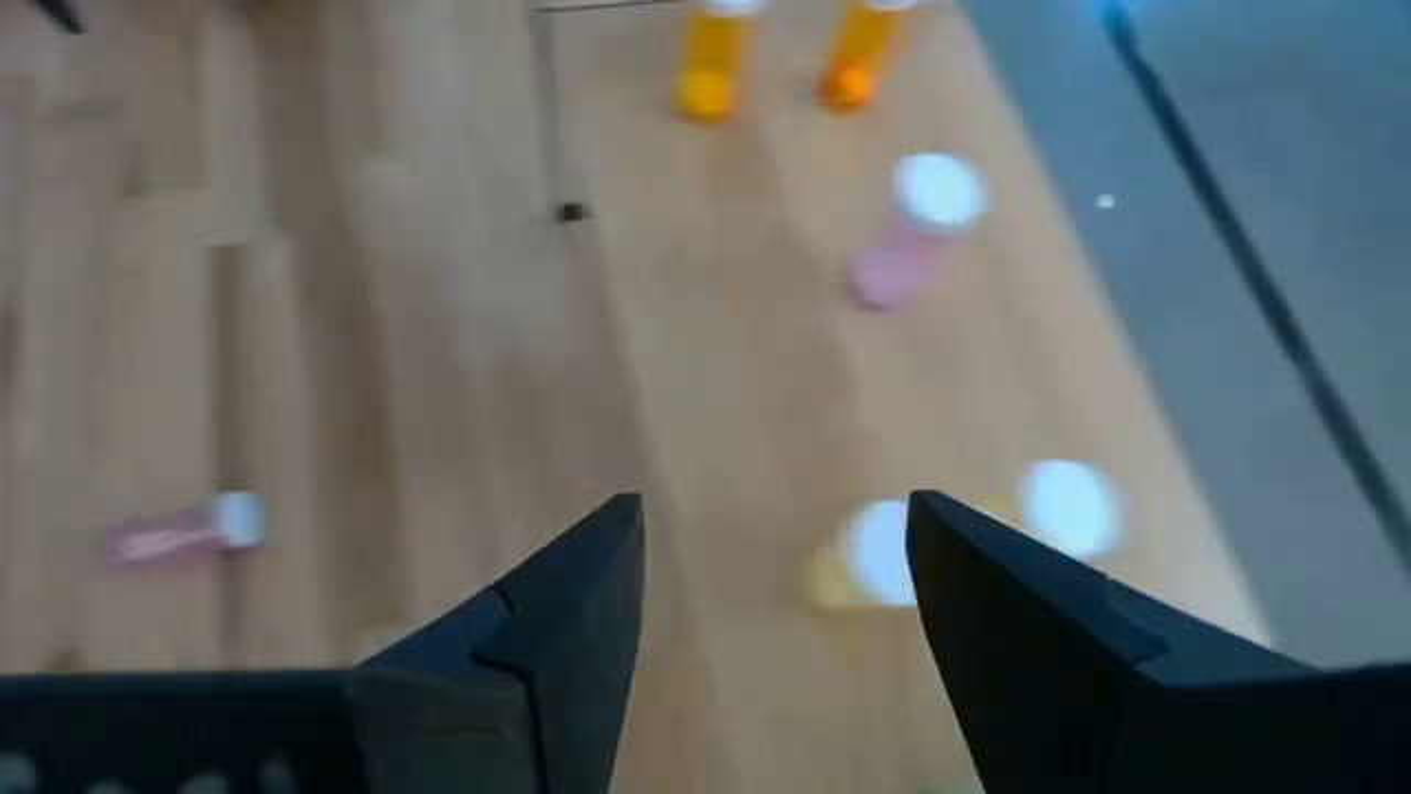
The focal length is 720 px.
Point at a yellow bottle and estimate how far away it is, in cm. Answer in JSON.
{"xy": [702, 73], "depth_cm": 27.8}
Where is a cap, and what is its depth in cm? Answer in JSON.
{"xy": [237, 508], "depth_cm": 33.7}
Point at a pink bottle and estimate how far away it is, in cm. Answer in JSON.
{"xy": [938, 186], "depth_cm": 22.2}
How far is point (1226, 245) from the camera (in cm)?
162.3
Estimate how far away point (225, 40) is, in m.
0.449
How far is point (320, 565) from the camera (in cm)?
35.1
